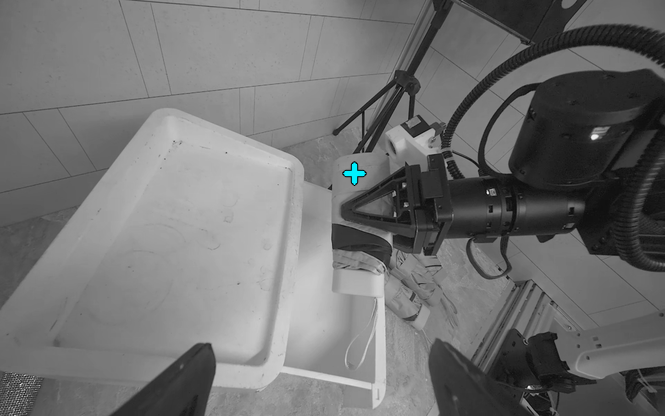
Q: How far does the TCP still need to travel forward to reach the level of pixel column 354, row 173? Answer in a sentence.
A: Pixel column 354, row 173 lies ahead of the gripper tips, along the gripper axis, by 208 millimetres.
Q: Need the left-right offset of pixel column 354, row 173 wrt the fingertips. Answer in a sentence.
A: Laterally, pixel column 354, row 173 lies away from the gripper tips by 38 millimetres right.
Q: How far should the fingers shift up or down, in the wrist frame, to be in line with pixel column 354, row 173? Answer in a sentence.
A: The gripper's vertical error to pixel column 354, row 173, expressed in its own frame, is 6 millimetres up.
